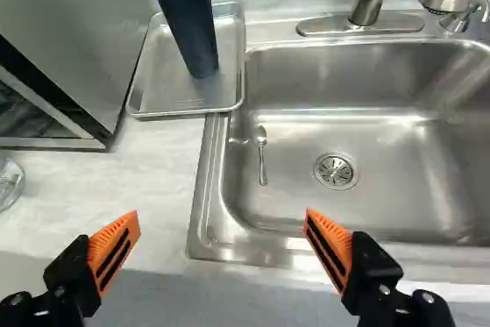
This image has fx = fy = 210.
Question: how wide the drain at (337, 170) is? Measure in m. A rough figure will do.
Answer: approximately 0.10 m

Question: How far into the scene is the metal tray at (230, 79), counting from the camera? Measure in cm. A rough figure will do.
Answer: approximately 42 cm

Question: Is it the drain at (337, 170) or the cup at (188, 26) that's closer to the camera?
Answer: the cup

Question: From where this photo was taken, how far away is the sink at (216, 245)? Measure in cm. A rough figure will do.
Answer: approximately 32 cm

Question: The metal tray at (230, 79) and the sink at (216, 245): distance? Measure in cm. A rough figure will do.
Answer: approximately 31 cm

